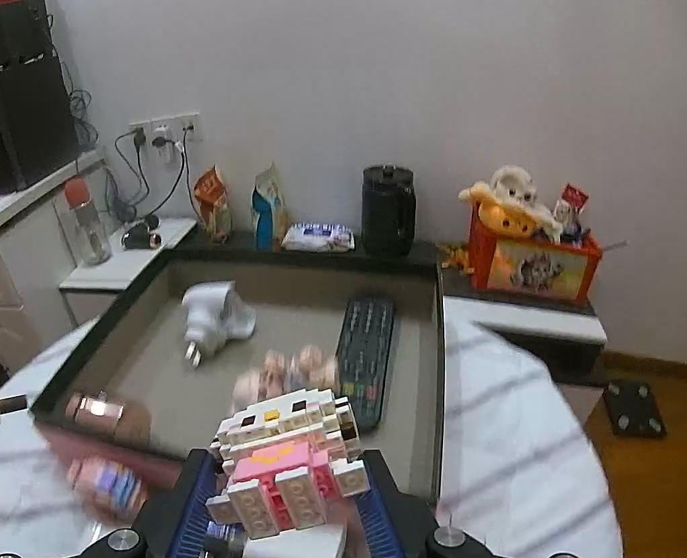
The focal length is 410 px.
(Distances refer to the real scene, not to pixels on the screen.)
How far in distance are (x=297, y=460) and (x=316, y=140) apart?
111.1 centimetres

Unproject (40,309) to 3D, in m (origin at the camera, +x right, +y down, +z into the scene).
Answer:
(-0.834, 0.050, 0.931)

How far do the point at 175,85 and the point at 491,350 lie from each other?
3.694 feet

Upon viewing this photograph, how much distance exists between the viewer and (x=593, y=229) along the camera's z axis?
1.107 m

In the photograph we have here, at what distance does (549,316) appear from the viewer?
93.0 cm

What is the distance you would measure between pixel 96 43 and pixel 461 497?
4.672 feet

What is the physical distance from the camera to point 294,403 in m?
0.118

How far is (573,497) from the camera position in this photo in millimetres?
231

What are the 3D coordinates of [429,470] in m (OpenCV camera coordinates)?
(0.055, 0.111, 0.225)

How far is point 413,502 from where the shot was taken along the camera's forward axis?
0.088 metres

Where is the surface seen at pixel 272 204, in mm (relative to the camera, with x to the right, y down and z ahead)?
(-185, -204, 1095)

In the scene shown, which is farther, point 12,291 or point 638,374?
point 638,374

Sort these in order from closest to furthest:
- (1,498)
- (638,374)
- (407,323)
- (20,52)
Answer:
(1,498) < (407,323) < (20,52) < (638,374)

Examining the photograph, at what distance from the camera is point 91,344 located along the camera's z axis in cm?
29.8

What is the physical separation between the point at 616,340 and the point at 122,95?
6.088 ft

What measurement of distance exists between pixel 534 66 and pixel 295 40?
0.618 metres

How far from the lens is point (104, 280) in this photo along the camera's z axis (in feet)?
3.276

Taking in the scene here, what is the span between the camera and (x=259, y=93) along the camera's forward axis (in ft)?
3.468

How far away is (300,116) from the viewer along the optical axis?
1082 millimetres

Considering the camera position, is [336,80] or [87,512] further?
[336,80]

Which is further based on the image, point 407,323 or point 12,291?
point 12,291

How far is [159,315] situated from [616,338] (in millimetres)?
1502

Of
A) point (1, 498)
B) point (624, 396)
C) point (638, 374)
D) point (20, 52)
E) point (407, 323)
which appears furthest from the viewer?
point (638, 374)
